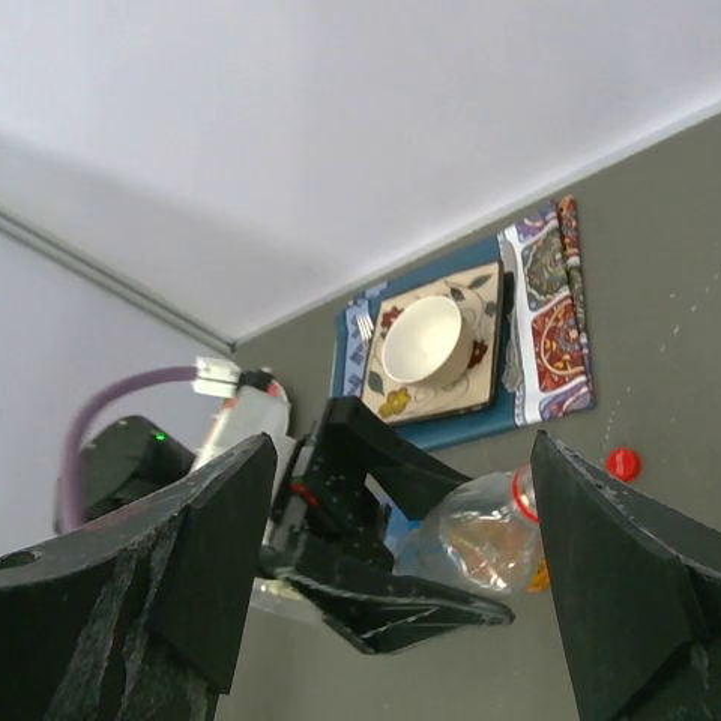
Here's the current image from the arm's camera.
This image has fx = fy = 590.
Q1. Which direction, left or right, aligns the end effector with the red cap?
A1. right

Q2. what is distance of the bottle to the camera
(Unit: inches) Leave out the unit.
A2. 11.1

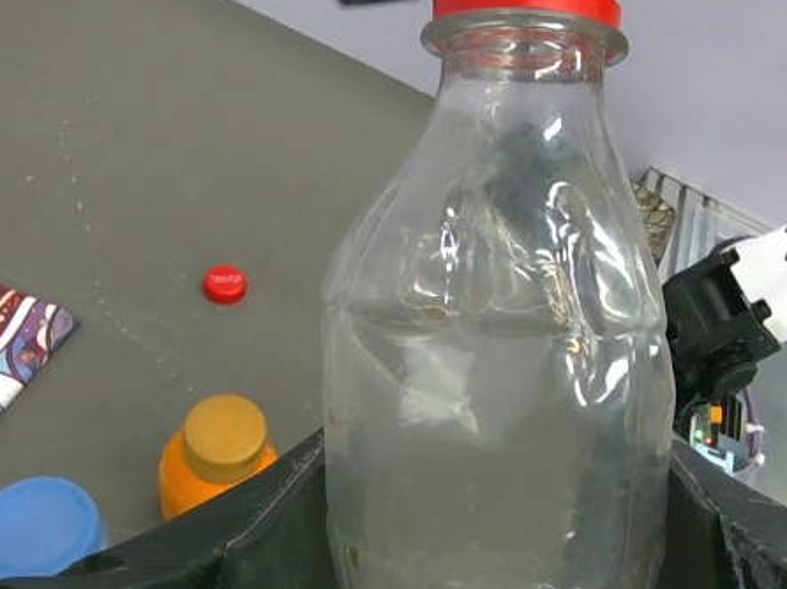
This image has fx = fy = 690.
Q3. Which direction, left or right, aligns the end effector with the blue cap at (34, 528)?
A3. left

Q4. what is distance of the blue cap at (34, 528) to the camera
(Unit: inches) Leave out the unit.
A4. 7.6

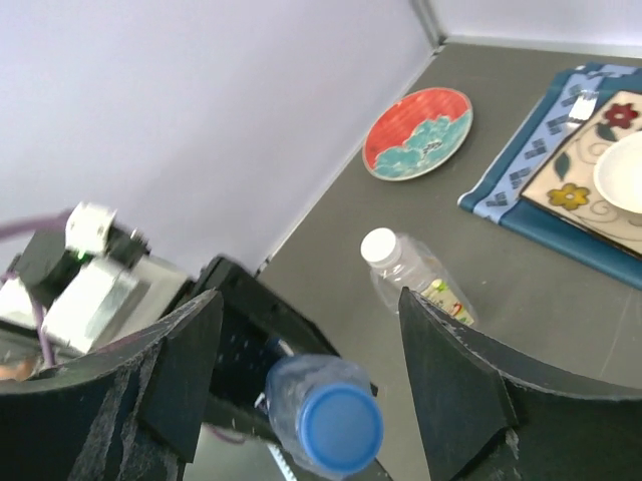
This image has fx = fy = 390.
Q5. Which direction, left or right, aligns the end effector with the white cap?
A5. right

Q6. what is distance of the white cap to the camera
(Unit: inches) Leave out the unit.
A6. 16.0

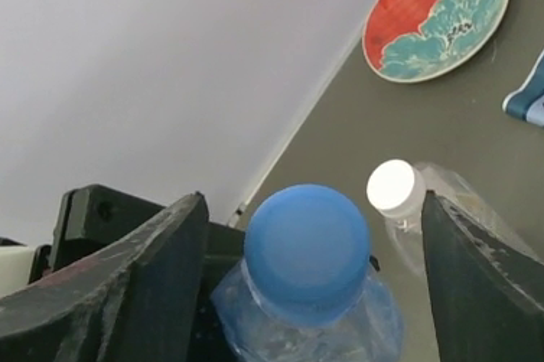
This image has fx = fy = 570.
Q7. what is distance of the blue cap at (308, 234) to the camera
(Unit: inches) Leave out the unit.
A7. 5.6

